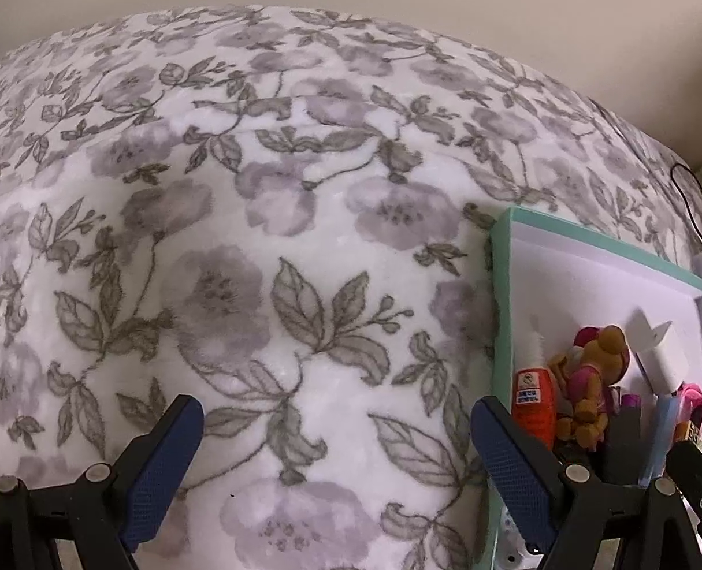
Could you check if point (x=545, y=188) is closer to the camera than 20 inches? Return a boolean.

True

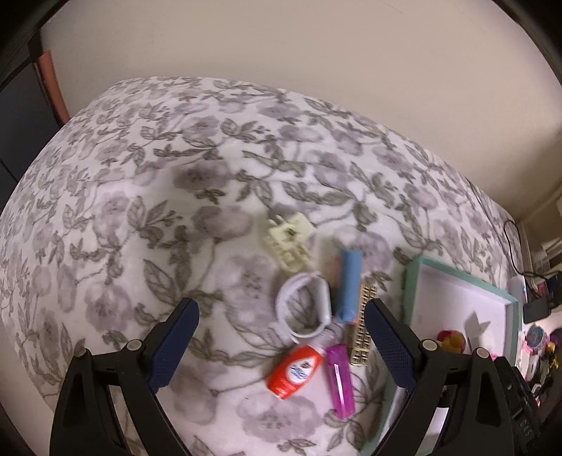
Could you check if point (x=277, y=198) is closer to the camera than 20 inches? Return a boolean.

True

